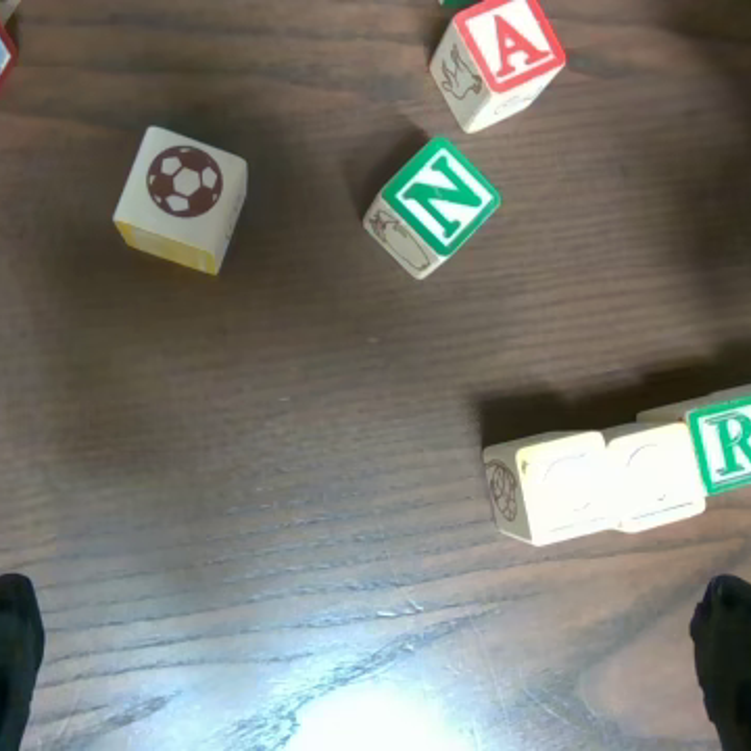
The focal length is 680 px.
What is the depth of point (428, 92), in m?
0.242
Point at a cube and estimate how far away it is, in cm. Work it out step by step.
Pixel: (182, 199)
Opposite edges: (128, 181), (236, 220)
Span in pixels = sqrt((236 - 128)^2 + (220 - 181)^2) = 115 px
Real span ≈ 3.2 cm
Distance = focal length * real span / span in pixels = 680 * 3.2 / 115 = 18.9 cm
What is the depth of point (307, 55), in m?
0.236
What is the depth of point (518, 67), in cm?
21.5
